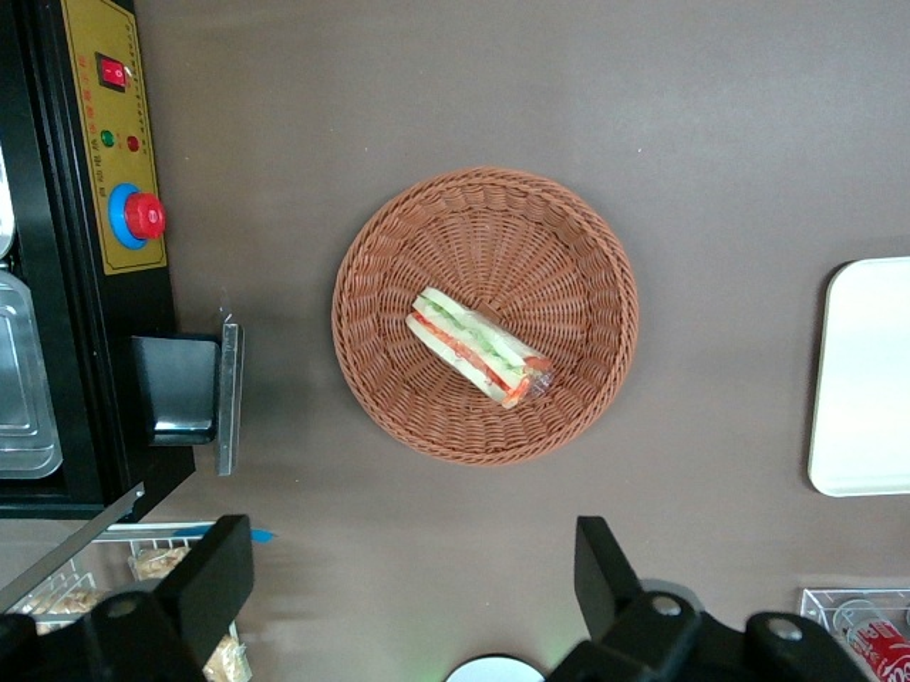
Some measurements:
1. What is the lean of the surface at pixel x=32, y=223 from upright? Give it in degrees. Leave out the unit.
88
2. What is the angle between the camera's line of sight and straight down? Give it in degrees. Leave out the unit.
15
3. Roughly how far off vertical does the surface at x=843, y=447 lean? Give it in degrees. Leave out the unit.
88
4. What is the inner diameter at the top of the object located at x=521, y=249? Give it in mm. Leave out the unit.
275
